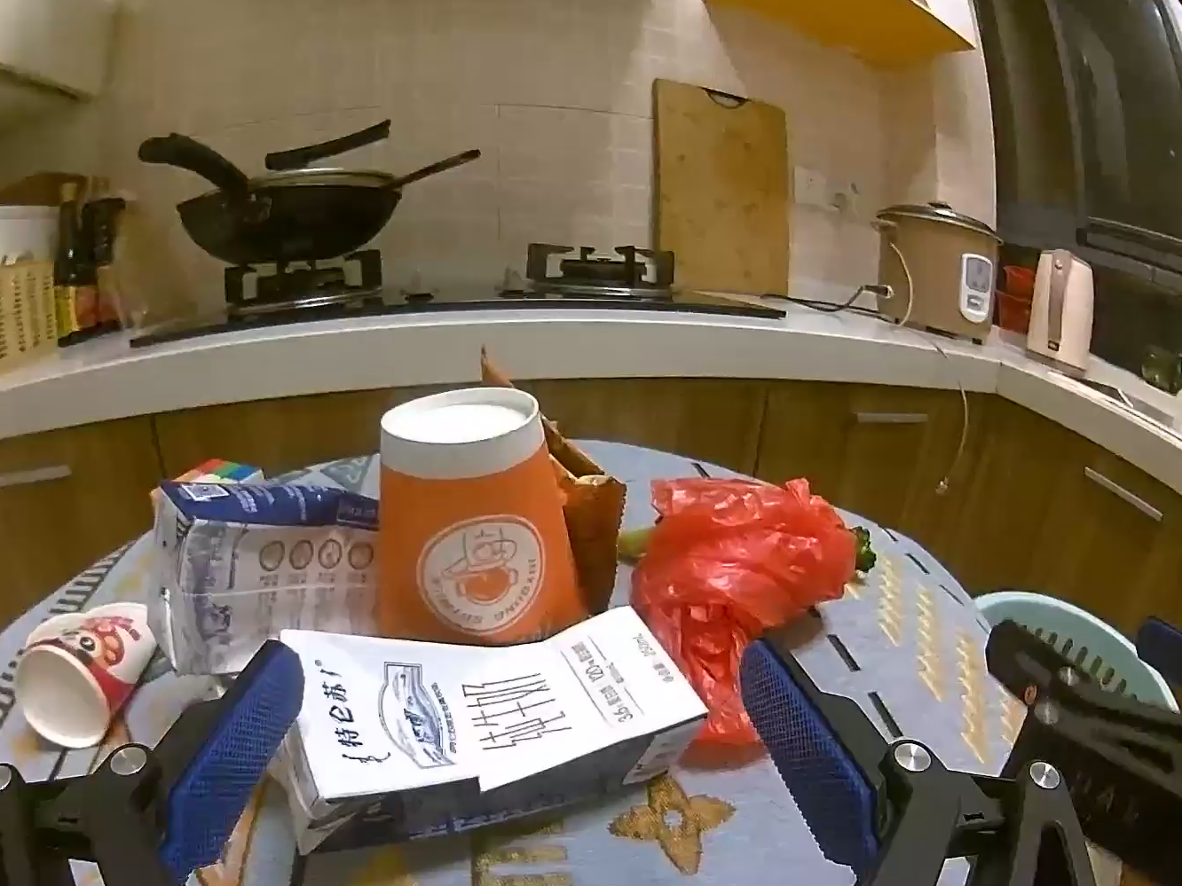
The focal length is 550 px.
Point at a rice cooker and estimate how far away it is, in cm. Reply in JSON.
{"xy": [939, 254], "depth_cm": 69.0}
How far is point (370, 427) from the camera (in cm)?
45.4
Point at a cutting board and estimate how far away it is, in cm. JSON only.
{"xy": [722, 151], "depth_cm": 90.2}
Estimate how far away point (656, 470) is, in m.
0.403
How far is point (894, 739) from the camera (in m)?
0.169
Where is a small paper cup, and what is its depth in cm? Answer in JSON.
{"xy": [81, 667], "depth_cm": 16.4}
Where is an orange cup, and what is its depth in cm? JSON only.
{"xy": [476, 551], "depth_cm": 16.8}
